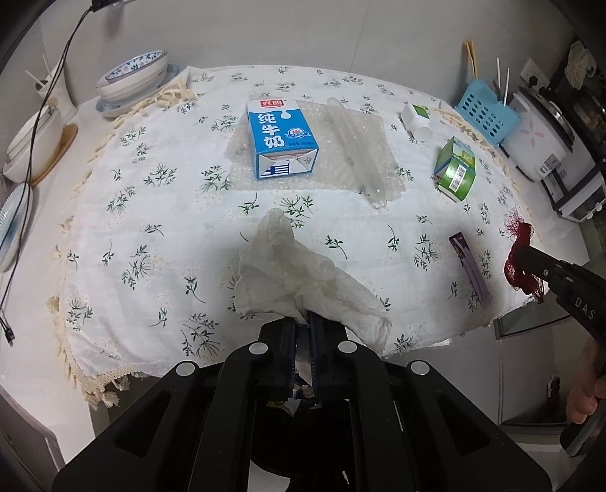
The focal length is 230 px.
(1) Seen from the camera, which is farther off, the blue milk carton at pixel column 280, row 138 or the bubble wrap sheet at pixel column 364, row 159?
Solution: Looks like the bubble wrap sheet.
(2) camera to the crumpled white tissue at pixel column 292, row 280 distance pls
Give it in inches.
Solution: About 4.7 inches from the camera.
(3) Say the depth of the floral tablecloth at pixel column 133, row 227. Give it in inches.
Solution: I'd say 8.4 inches.
